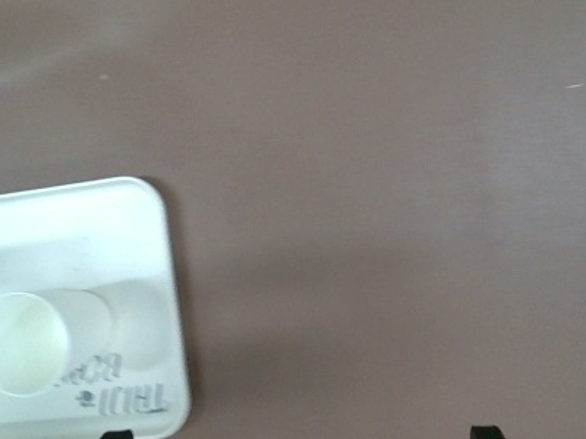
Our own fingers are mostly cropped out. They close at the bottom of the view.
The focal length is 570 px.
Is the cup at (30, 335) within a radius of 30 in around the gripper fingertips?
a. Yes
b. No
a
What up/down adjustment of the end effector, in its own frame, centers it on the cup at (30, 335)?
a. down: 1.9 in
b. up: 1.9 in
a
